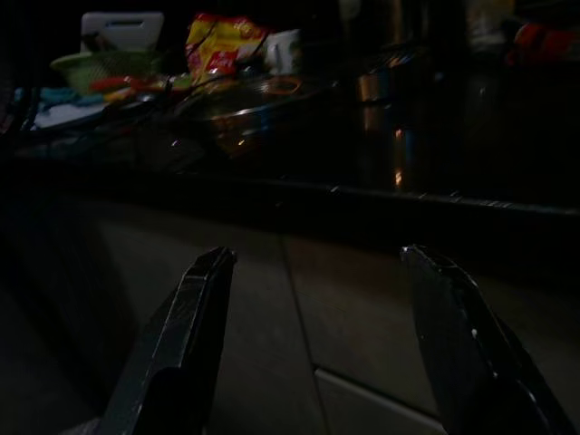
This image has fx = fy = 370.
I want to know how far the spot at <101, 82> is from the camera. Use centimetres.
~85.7 centimetres.
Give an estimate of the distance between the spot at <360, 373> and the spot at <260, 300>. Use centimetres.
~13.0 centimetres.
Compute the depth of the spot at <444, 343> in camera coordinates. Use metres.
~0.082 metres.
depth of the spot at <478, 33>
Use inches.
~19.4 inches.
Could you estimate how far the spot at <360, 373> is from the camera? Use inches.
~14.6 inches.
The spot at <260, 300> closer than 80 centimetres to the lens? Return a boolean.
True
